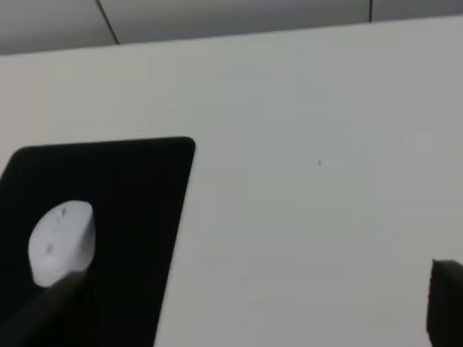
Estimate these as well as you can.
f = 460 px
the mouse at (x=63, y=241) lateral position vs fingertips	7.1 in to the left
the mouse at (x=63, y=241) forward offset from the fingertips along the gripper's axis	11.5 in
